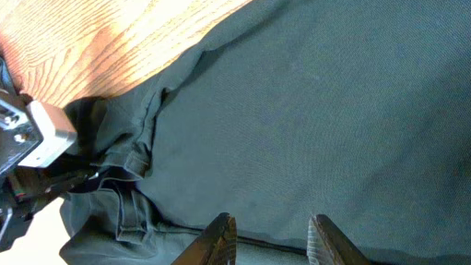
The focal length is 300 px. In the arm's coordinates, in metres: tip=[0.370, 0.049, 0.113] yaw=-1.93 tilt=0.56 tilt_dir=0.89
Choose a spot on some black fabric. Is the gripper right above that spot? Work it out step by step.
Black fabric: at (362, 105)
Where the gripper would land: (367, 132)
Error right in the picture ≈ -0.004 m
Error up in the picture ≈ 0.018 m
Picture right, in the arm's axes = (cos(yaw), sin(yaw)) = (cos(-1.93), sin(-1.93)) = (-0.352, -0.936)
Picture up, in the arm's axes = (-sin(yaw), cos(yaw)) = (0.936, -0.352)
Move = error right × picture right + error up × picture up = -0.004 × (-0.352, -0.936) + 0.018 × (0.936, -0.352) = (0.018, -0.003) m
Target = tip + move = (0.370, 0.049) + (0.018, -0.003) = (0.388, 0.046) m
Length of the move = √(0.018² + (-0.003)²) = 0.018 m
Lined up (within 0.02 m)? 0.018 < 0.02, so yes
